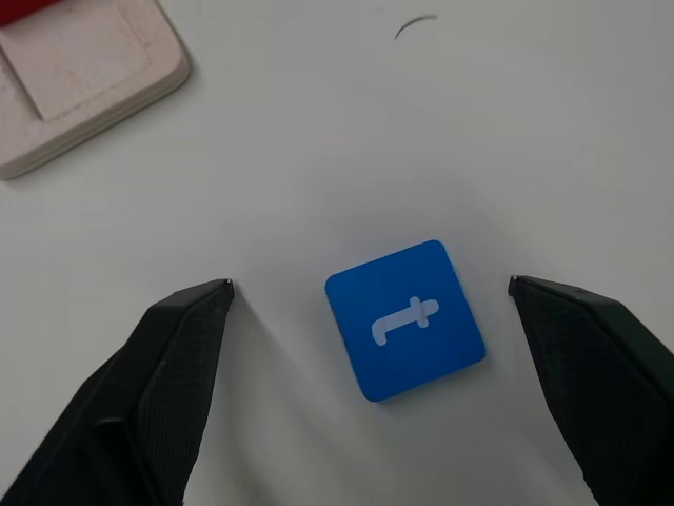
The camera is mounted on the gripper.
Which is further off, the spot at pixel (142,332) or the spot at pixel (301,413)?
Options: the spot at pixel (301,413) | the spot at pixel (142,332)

the spot at pixel (301,413)

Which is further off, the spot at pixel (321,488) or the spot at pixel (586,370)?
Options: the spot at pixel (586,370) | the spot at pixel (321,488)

the spot at pixel (321,488)

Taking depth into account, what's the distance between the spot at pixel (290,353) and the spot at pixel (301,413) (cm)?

1.4 centimetres.

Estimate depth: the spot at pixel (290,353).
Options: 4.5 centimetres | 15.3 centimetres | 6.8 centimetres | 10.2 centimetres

10.2 centimetres

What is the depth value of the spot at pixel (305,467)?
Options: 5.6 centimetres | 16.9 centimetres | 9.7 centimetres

9.7 centimetres

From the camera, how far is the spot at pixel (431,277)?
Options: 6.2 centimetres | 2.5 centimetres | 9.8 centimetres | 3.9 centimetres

9.8 centimetres

